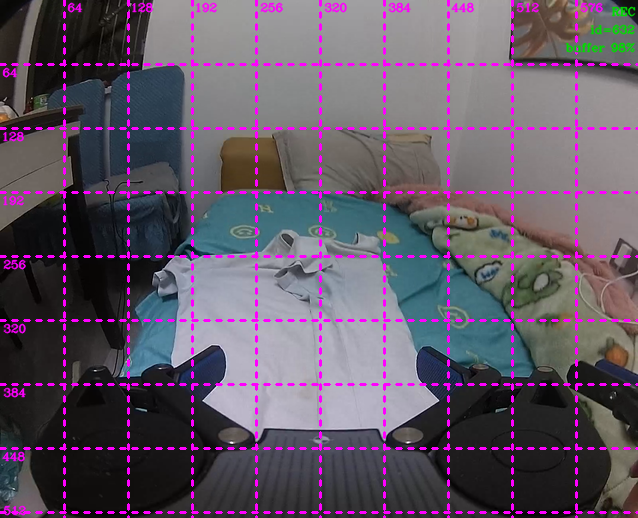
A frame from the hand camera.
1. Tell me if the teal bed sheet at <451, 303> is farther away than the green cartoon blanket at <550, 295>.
yes
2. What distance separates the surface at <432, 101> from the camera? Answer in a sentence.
I'd estimate 116.6 cm.
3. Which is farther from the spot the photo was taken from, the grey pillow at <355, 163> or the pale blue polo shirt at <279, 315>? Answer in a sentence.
That's the grey pillow.
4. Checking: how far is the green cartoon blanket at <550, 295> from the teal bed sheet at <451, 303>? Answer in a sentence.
It comes to 23.5 cm.
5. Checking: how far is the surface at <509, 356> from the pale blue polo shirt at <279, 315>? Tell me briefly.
43.6 cm
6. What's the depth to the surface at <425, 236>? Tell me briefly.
89.3 cm from the camera.
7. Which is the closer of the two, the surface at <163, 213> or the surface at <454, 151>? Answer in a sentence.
I'd say the surface at <163, 213>.
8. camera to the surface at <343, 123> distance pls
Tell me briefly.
118.6 cm.
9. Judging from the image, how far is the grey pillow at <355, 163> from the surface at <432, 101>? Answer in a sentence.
I get 57.8 cm.
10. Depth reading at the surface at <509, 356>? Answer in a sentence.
It's about 47.5 cm away.
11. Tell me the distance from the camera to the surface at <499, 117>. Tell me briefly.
About 99.0 cm.
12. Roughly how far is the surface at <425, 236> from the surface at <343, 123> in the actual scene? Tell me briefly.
roughly 66.9 cm
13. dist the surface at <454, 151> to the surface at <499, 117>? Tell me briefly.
approx 34.4 cm
